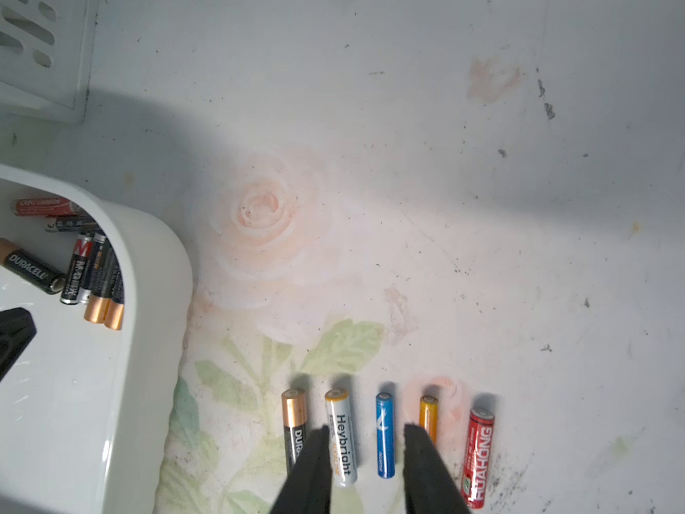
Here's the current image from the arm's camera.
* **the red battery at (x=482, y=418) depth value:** 0.190 m
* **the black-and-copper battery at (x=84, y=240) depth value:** 0.212 m
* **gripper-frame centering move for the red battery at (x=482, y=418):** 0.068 m to the right, 0.078 m down
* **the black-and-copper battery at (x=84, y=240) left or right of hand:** Left
